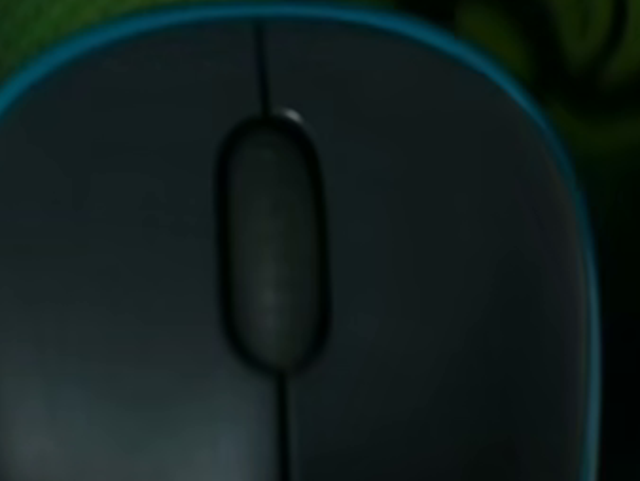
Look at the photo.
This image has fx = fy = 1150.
Estimate how far the spot at pixel x=137, y=402 lies from the spot at pixel x=91, y=339 in the physical scene.
approx 6mm

Estimate how far the spot at pixel x=567, y=141 lies from the spot at pixel x=133, y=292 in the physical scene.
approx 134mm

Estimate how far the spot at pixel x=135, y=406 lies from the spot at pixel x=459, y=17 in the physical scene.
approx 129mm

depth of the spot at pixel x=135, y=406
The depth is 91mm.

How far back is the spot at pixel x=459, y=17 relative to the spot at pixel x=91, y=339, as seen by the camera?
Roughly 111mm.

Estimate depth: the spot at pixel x=133, y=292.
93mm or so.

Identify whichever of the spot at pixel x=567, y=141 and the spot at pixel x=137, y=402 lies farther from the camera.
Farther: the spot at pixel x=567, y=141

Camera-to-spot at pixel x=158, y=326 range?
Somewhere near 93mm.

